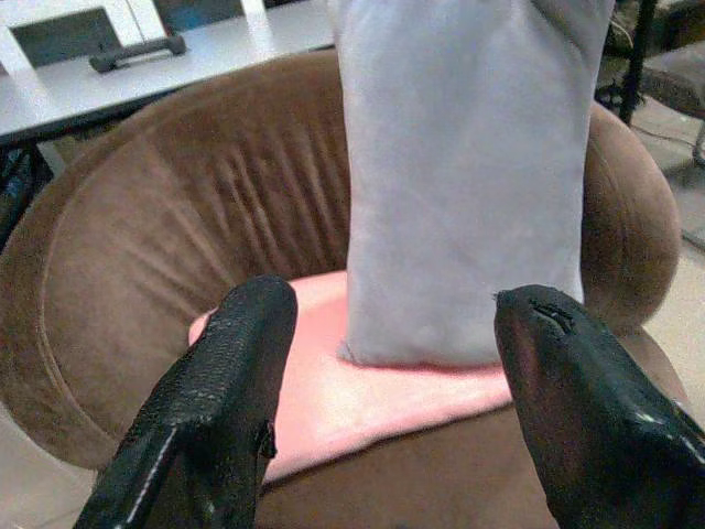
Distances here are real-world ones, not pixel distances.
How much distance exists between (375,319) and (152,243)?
13.54 inches

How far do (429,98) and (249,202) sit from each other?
37.7 cm

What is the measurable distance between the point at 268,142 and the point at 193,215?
15.5cm

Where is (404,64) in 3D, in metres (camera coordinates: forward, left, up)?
(0.371, -0.038, 0.168)

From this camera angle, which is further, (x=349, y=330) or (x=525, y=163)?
(x=349, y=330)

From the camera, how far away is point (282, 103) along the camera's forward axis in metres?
0.68

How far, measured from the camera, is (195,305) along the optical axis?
0.65 metres

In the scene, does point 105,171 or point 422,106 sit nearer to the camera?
point 422,106

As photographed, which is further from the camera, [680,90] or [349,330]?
[680,90]

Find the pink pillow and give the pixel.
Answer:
(364, 386)

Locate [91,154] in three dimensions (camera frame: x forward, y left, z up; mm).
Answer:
(620, 376, 155)

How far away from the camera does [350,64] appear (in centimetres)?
39.9

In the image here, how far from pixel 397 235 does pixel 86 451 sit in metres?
0.46

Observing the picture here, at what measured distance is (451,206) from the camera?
416 mm

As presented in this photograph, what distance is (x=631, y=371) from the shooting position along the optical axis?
6.6 centimetres

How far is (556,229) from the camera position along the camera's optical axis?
429 mm

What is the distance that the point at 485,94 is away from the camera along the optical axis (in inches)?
14.59

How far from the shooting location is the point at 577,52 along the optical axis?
14.23 inches
